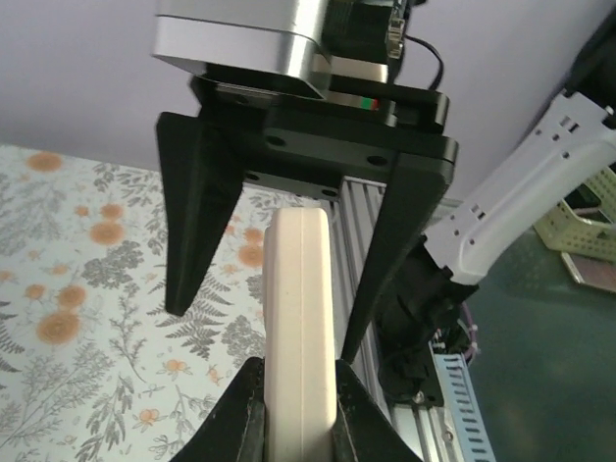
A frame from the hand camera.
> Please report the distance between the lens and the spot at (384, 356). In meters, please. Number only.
0.517
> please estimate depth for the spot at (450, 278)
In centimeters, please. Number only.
43.3
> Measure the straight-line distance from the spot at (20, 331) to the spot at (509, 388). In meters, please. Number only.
0.578
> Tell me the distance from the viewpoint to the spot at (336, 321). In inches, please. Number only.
21.8
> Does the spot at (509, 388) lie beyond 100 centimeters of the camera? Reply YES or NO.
NO
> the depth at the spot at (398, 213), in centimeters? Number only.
15.0
